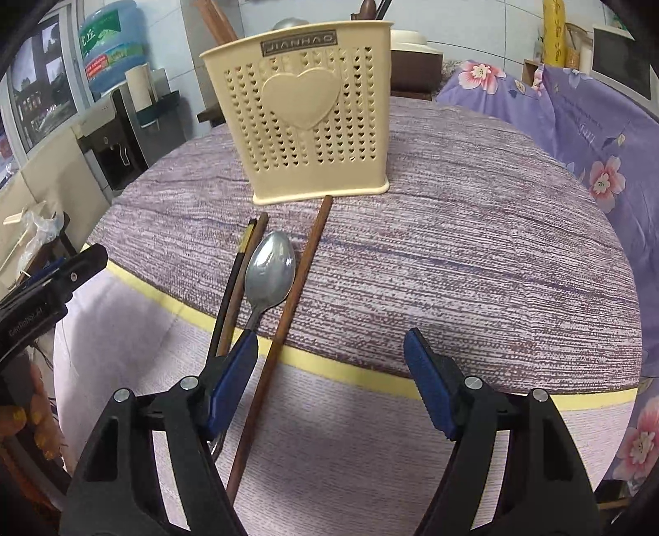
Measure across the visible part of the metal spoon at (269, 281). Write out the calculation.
Real size ≈ 3.2 cm
Endpoints: (245, 274), (291, 287)
Size in pixels = sqrt((291 - 245)^2 + (287 - 274)^2) = 48 px
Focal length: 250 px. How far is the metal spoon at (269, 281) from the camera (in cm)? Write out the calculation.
Distance from the camera = focal length * real size / size in pixels = 250 * 3.2 / 48 = 16.7 cm
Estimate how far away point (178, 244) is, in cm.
21.4
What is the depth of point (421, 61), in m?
0.456
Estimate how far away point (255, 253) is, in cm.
16.6
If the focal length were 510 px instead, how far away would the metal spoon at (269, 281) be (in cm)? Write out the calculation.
Distance from the camera = focal length * real size / size in pixels = 510 * 3.2 / 48 = 34.0 cm
